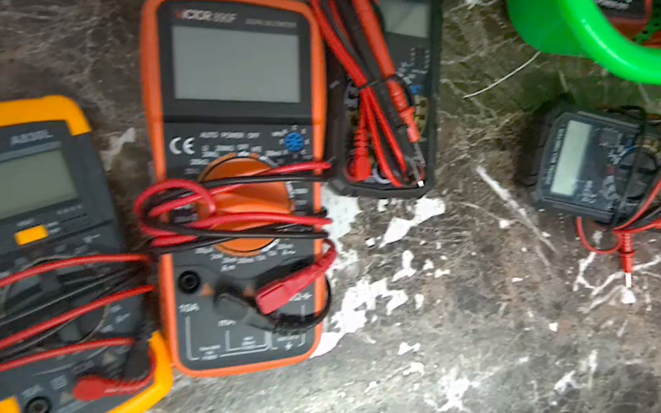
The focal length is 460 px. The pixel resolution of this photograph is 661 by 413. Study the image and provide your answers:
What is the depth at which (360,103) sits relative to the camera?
0.252m

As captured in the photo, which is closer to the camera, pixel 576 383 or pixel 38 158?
pixel 38 158

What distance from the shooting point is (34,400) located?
212mm

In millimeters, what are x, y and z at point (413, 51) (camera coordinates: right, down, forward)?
(48, -82, 256)

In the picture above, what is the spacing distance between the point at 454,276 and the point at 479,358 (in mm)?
58

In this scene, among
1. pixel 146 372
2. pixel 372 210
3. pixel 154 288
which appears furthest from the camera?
pixel 372 210

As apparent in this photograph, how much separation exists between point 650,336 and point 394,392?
0.718 feet

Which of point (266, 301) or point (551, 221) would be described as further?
point (551, 221)

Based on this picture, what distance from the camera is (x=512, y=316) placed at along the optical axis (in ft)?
1.013

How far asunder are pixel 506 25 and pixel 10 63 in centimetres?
27.8

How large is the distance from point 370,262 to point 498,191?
100 millimetres

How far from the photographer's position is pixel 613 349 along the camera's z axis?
0.328 metres

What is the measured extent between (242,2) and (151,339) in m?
0.152

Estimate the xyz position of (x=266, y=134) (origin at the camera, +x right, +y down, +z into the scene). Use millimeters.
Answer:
(-29, -32, 229)

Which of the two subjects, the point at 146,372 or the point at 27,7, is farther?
the point at 27,7

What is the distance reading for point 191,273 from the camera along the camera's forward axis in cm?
22.9

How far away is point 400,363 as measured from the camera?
0.294 meters

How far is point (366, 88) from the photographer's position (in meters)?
0.234

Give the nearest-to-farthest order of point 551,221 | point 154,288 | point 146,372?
point 146,372 → point 154,288 → point 551,221

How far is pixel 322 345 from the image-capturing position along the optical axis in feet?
0.931

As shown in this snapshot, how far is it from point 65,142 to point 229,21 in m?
0.088

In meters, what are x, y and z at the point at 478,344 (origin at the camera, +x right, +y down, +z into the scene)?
(0.102, 0.089, 0.305)

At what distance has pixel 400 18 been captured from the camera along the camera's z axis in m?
0.254
